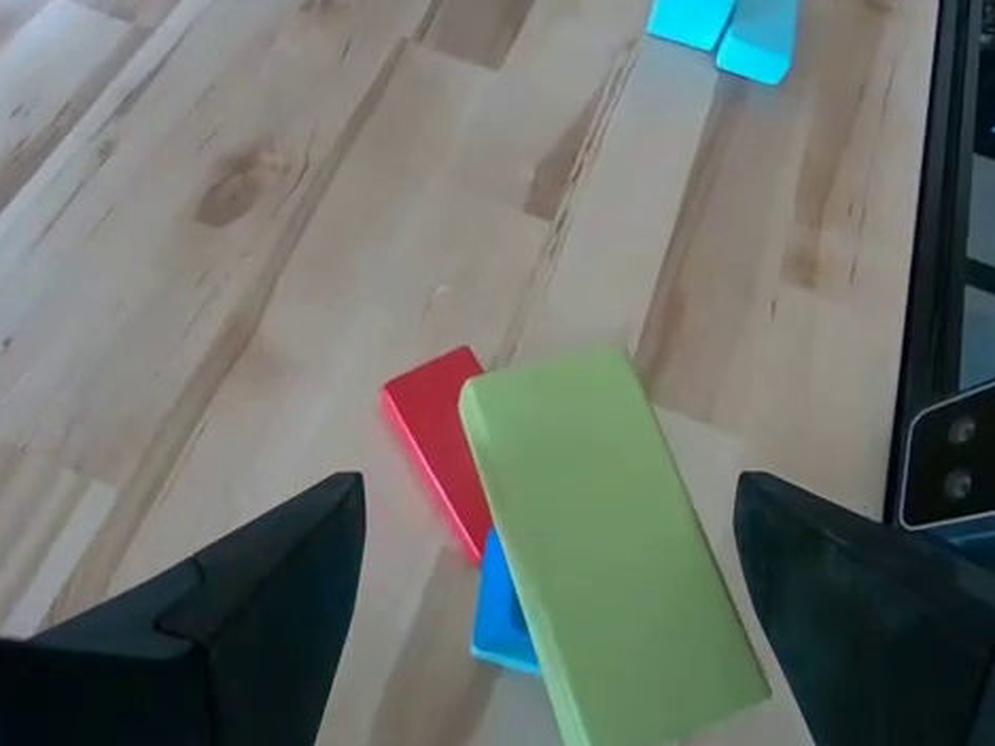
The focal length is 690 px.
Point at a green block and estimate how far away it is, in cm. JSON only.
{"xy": [648, 660], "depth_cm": 9.9}
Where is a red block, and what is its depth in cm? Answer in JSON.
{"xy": [421, 393], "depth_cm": 20.9}
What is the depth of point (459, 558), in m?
0.207
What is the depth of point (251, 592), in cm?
6.6
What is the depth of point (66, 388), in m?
0.212
